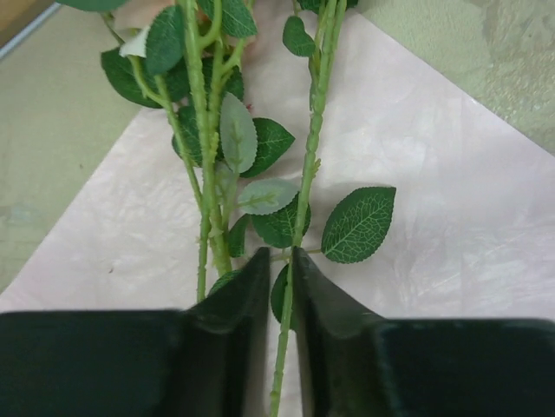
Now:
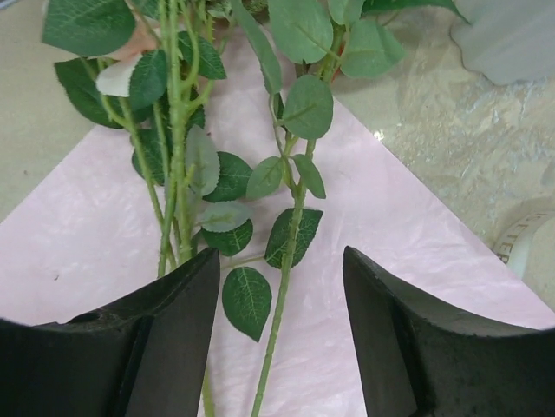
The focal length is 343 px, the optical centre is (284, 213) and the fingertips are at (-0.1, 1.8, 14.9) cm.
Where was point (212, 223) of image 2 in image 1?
[252, 205]
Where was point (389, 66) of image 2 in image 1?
out of view
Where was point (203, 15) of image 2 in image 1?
out of view
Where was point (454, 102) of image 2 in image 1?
out of view
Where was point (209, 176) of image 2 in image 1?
[246, 150]
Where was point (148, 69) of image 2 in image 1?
[166, 29]
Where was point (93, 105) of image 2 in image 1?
[130, 84]
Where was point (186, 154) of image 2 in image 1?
[221, 126]
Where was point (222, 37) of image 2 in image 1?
out of view
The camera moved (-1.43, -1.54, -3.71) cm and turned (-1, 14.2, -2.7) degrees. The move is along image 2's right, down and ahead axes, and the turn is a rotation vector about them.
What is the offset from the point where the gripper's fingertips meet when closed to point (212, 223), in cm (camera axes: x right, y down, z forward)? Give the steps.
Match in image 1: (252, 205)
Lens distortion: small
Corrected for the turn = (252, 205) rotated by (1, -14.2, 2.7) degrees = (163, 195)
Shift in x = 163 − 212 = -49 px
Pixels from centre = 163 − 284 = -121 px
Depth = (focal length × move right − pixels from centre × move ahead) / shift = (343 × (-1.43) − (-121) × (-3.71)) / (-49) = (-490.49 − 448.91) / (-49) = -939.4 / (-49) = 19.2 cm
Right of the camera = (x − centre x) × depth / focal length = (212 − 284) × 19.2 / 343 = -4.0 cm
Down from the camera = (y − centre y) × depth / focal length = (223 − 213) × 19.2 / 343 = 0.6 cm
Offset = (right, down, depth) − fingertips = (-4.0, 0.6, 19.2) − (-0.1, 1.8, 14.9) = (-3.9, -1.2, 4.3) cm
Between the fingers? no
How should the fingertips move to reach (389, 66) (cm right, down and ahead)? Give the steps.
Match in image 1: out of view, so can't triangulate
Depth by eye ≈ 19.9 cm
Right of the camera = (x − centre x) × depth / focal length = (389 − 284) × 19.9 / 343 = 6.1 cm
Down from the camera = (y − centre y) × depth / focal length = (66 − 213) × 19.9 / 343 = -8.5 cm
Offset = (right, down, depth) − fingertips = (6.1, -8.5, 19.9) − (-0.1, 1.8, 14.9) = (6.2, -10.3, 5.0) cm
Between the fingers? no
